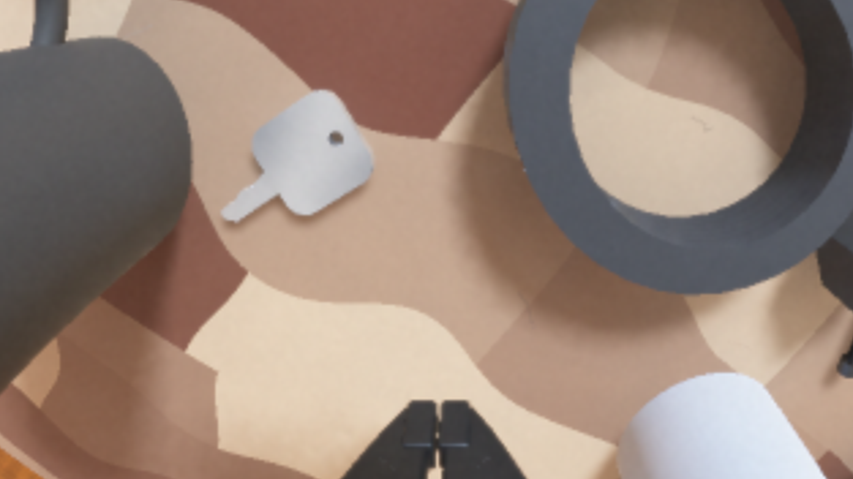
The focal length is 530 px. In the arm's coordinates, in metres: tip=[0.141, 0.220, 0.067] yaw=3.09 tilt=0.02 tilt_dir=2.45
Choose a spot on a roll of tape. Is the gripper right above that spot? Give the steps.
Roll of tape: pixel (827, 115)
Going straight down, the gripper lands at: (445, 317)
Gap right in the picture ≈ 0.106 m
Gap up in the picture ≈ 0.067 m
Picture right, in the arm's axes = (cos(yaw), sin(yaw)) = (cos(3.09), sin(3.09)) = (-0.999, 0.052)
Picture up, in the arm's axes = (-sin(yaw), cos(yaw)) = (-0.052, -0.999)
Move = gap right × picture right + gap up × picture up = 0.106 × (-0.999, 0.052) + 0.067 × (-0.052, -0.999) = (-0.109, -0.061) m
Goal = tip + move = (0.141, 0.220) + (-0.109, -0.061) = (0.032, 0.159) m
Distance to move = √((-0.109)² + (-0.061)²) = 0.125 m
Lined up (within 0.02 m)? 0.125 ≥ 0.02, so no
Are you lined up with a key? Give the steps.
Key: pixel (306, 159)
Going straight down, the gripper lands at: (445, 317)
Gap right in the picture ≈ -0.034 m
Gap up in the picture ≈ 0.050 m
Picture right, in the arm's axes = (cos(yaw), sin(yaw)) = (cos(3.09), sin(3.09)) = (-0.999, 0.052)
Picture up, in the arm's axes = (-sin(yaw), cos(yaw)) = (-0.052, -0.999)
Move = gap right × picture right + gap up × picture up = -0.034 × (-0.999, 0.052) + 0.050 × (-0.052, -0.999) = (0.031, -0.052) m
Goal = tip + move = (0.141, 0.220) + (0.031, -0.052) = (0.172, 0.168) m
Distance to move = √(0.031² + (-0.052)²) = 0.061 m
Lined up (within 0.02 m)? 0.061 ≥ 0.02, so no
